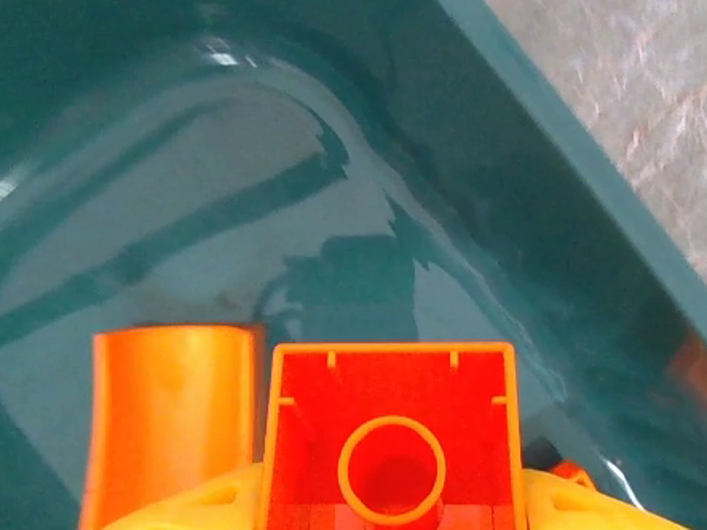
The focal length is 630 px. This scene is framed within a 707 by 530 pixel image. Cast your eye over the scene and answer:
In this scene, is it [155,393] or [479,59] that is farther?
[155,393]

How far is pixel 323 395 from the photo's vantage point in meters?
0.083

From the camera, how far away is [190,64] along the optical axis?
0.474 ft

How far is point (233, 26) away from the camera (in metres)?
0.138

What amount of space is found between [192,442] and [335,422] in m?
0.055

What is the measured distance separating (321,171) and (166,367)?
0.185 ft

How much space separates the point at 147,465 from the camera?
0.419 feet

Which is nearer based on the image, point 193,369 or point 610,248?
point 610,248

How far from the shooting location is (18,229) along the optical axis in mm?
147

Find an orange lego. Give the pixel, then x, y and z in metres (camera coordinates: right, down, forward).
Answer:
[394, 481], at (0.006, 0.029, 0.083)

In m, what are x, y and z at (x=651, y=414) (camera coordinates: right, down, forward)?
(0.066, 0.033, 0.132)

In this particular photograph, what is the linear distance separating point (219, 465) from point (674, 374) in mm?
89

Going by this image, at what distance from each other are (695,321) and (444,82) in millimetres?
56

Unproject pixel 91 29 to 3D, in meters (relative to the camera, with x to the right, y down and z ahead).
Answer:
(-0.050, -0.045, 0.124)

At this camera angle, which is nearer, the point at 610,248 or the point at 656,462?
the point at 610,248

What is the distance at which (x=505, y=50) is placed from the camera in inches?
3.49

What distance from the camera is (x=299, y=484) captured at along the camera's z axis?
79 millimetres

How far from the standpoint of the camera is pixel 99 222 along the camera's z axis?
15.0cm
